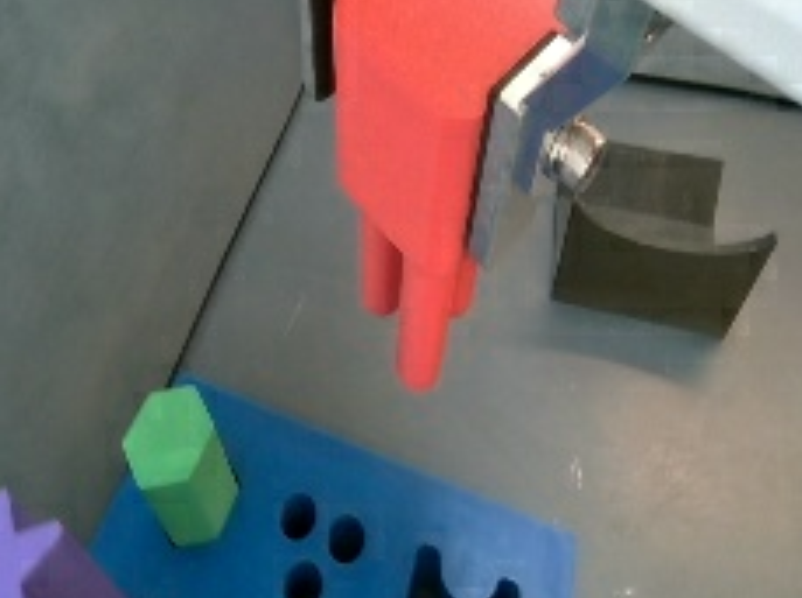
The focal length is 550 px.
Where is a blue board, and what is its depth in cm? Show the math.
Position in the image: (341, 571)
Opposite edges: (96, 538), (572, 538)
Apparent size = 572 − 96 = 476 px
True size ≈ 24.0 cm
Depth = focal length × true size / apparent size = 550 × 24.0 / 476 = 27.7 cm
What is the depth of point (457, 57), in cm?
12.1
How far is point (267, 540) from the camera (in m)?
0.274
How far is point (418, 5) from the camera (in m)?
0.129
